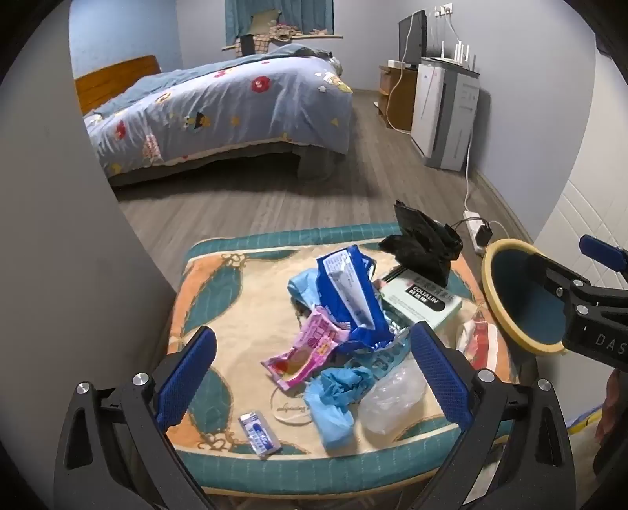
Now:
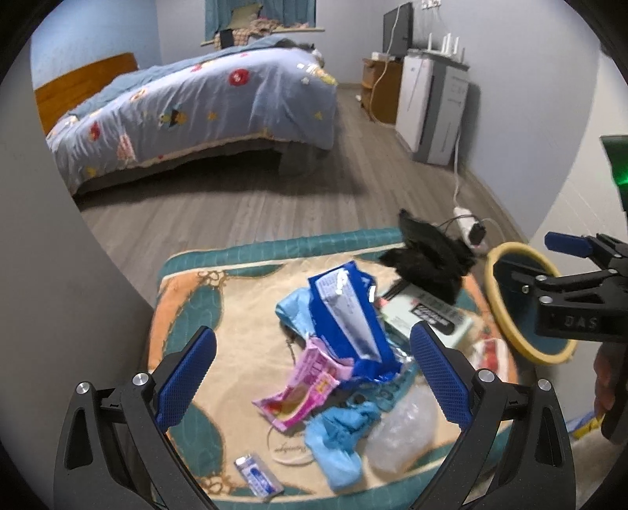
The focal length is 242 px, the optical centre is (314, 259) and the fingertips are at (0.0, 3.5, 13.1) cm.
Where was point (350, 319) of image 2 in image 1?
[350, 292]
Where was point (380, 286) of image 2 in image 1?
[380, 270]
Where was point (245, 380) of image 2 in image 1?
[256, 346]
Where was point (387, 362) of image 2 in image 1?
[382, 331]
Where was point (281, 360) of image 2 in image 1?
[290, 330]
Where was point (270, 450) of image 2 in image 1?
[272, 409]
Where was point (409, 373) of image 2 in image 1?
[403, 347]
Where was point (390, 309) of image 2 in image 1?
[388, 289]
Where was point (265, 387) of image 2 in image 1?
[273, 353]
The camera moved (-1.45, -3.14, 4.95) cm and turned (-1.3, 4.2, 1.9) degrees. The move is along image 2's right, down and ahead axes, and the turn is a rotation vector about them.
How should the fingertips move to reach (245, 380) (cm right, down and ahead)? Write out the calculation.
In image 1: (256, 346)
Lens distortion: too large to triangulate
Depth by eye ~ 25.9 cm
Right of the camera ~ -8.3 cm
Down from the camera ~ 14.7 cm
From the fingertips = (right, down, depth) - fingertips = (-8.3, 14.7, 25.9) - (0.0, 3.5, 13.1) = (-8.3, 11.2, 12.8) cm
Between the fingers? no
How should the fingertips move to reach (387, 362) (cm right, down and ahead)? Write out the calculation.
In image 1: (382, 331)
Lens distortion: too large to triangulate
Depth by eye ~ 23.0 cm
Right of the camera ~ 7.8 cm
Down from the camera ~ 10.9 cm
From the fingertips = (right, down, depth) - fingertips = (7.8, 10.9, 23.0) - (0.0, 3.5, 13.1) = (7.8, 7.4, 9.9) cm
Between the fingers? no
